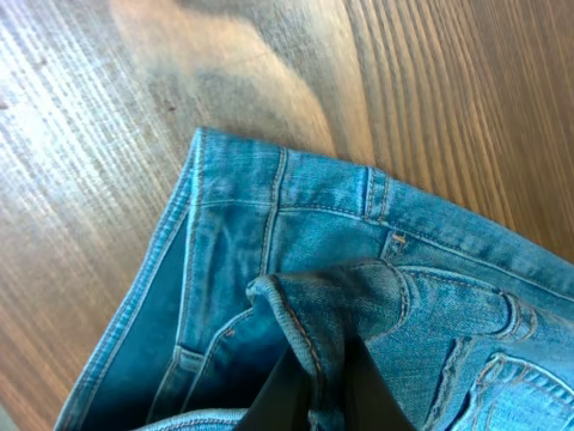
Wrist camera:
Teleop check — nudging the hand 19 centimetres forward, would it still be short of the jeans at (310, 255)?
no

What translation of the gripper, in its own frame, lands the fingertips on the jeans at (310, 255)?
1.0 centimetres left / 2.8 centimetres down / 9.1 centimetres forward

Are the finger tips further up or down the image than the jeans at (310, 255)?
down

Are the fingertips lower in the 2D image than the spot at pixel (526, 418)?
no

